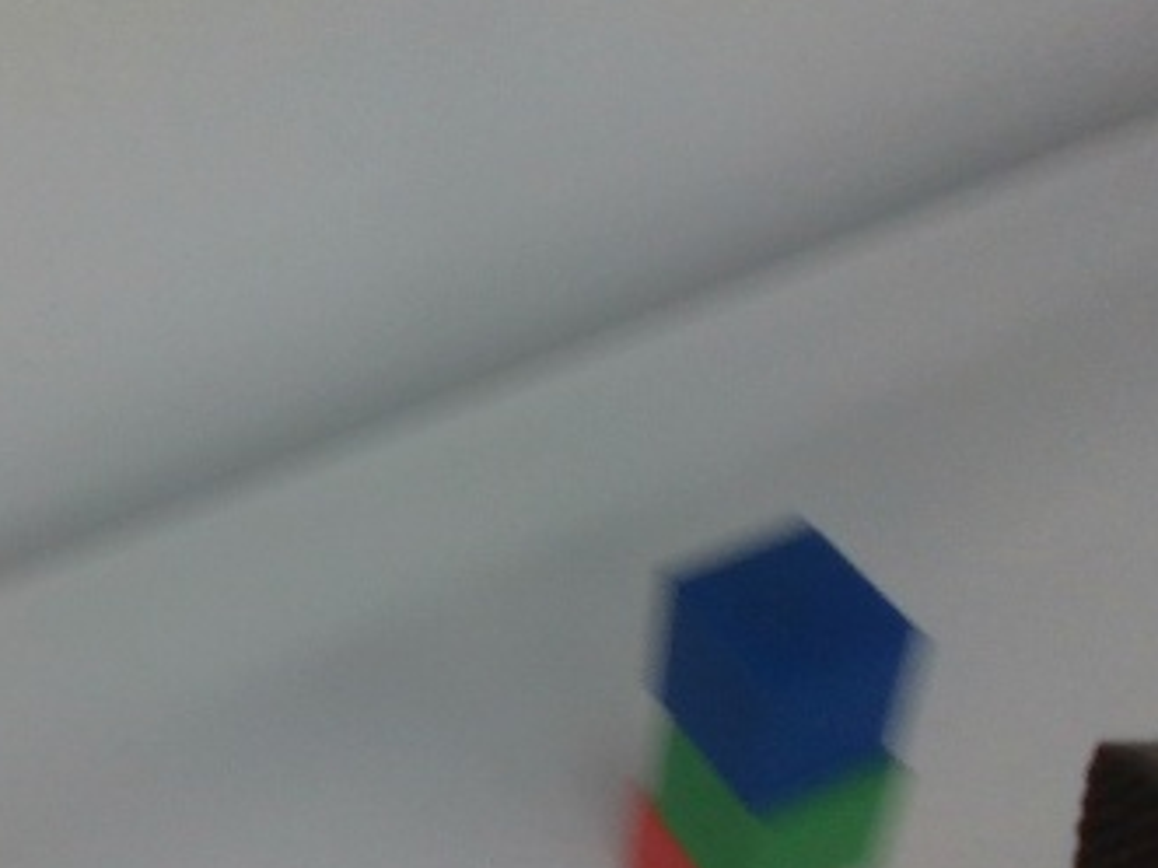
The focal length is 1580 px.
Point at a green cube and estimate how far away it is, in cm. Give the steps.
Location: (774, 855)
Edge pixels: (662, 813), (879, 849)
Size in pixels = √((879 - 662)² + (849 - 813)²) = 220 px
Real size ≈ 6.4 cm
Depth = focal length × real size / size in pixels = 1580 × 6.4 / 220 = 46.0 cm
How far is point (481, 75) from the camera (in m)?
0.660
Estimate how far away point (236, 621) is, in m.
0.626
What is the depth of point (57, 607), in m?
0.633
